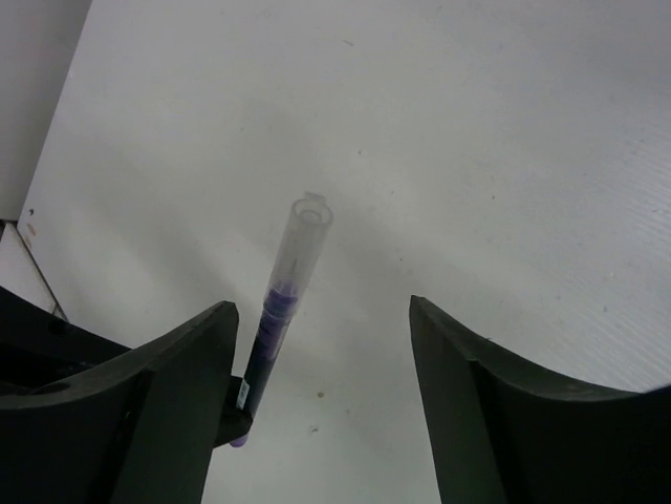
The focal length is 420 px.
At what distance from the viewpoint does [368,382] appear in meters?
0.28

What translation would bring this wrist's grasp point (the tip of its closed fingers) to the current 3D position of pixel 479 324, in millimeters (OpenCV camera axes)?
(87, 21, 89)

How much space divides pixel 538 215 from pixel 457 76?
0.319 feet

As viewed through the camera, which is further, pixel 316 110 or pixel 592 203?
pixel 316 110

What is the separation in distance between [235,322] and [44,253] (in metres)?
0.53

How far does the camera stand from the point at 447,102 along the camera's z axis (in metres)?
0.25

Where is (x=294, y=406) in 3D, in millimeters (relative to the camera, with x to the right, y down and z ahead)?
(-33, 114, 309)

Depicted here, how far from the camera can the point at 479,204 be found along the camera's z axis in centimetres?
24.0

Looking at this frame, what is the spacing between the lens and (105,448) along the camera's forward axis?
0.07 m

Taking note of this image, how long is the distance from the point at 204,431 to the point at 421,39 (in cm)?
25.4

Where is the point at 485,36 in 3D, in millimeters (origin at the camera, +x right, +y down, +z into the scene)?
(87, -128, 240)

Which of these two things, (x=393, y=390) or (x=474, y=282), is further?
(x=393, y=390)

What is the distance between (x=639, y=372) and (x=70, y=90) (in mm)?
639

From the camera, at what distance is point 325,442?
29.3 cm

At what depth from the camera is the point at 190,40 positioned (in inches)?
15.41

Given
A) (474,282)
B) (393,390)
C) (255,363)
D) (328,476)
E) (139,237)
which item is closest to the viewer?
(255,363)

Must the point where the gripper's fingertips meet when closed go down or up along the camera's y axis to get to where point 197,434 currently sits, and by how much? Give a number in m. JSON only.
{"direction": "down", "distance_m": 0.027}

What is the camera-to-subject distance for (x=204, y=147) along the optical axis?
1.227 feet

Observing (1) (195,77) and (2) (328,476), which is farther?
(1) (195,77)

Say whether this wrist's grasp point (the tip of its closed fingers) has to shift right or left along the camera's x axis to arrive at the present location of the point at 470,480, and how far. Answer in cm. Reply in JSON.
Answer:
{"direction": "right", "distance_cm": 3.2}

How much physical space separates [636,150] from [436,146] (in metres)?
0.10

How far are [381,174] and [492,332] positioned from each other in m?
0.12

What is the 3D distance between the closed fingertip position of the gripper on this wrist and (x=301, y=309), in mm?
162

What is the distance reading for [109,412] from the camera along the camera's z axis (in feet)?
0.22

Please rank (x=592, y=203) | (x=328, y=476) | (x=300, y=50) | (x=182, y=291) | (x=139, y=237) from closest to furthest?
1. (x=592, y=203)
2. (x=328, y=476)
3. (x=300, y=50)
4. (x=182, y=291)
5. (x=139, y=237)

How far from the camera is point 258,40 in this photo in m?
0.34

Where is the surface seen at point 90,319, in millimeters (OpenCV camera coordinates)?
(-284, 74, 473)
